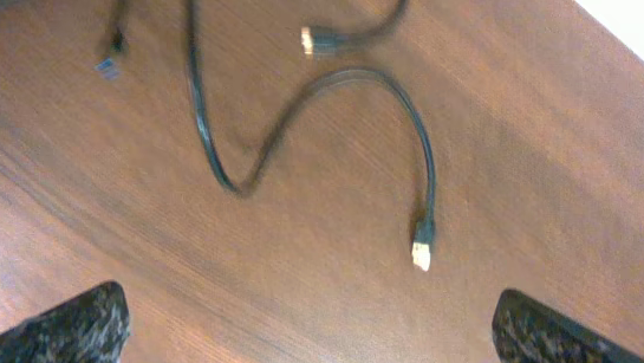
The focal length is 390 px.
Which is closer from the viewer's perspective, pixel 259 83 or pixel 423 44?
pixel 259 83

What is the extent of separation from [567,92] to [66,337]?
0.42 metres

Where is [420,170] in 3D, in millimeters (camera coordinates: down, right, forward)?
(-9, 84, 329)

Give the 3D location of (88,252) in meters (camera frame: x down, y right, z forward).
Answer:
(0.050, -0.167, 0.271)

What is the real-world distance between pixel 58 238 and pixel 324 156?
0.662 feet

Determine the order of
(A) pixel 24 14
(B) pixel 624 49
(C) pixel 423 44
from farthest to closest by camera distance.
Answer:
(B) pixel 624 49 → (C) pixel 423 44 → (A) pixel 24 14

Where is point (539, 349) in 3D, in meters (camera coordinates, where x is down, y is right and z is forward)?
(0.035, 0.045, 0.080)

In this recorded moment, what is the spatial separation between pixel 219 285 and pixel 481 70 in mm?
291

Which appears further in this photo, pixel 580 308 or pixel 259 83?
pixel 580 308

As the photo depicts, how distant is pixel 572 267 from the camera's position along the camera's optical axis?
0.35 meters

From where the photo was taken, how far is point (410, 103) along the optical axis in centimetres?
32.7

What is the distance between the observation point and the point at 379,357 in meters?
0.31

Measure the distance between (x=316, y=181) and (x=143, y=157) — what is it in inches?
5.18

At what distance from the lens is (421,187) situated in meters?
0.33

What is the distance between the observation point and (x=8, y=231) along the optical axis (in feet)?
0.86

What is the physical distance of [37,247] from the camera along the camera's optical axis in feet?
0.87

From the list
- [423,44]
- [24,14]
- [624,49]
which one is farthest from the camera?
[624,49]

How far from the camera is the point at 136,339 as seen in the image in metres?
0.28

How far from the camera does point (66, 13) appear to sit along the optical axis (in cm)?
27.7

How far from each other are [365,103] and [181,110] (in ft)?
0.48

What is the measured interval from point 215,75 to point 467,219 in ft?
0.80

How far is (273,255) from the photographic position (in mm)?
299
